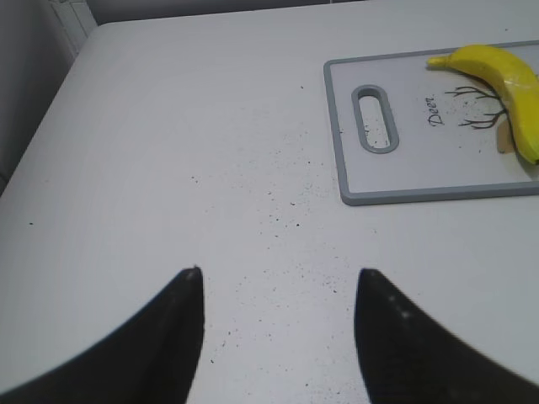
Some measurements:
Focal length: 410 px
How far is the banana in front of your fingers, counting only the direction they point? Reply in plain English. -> Still 35.3 centimetres.
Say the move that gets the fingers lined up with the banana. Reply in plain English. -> Adjust 24.2 centimetres to the right and 3.5 centimetres up.
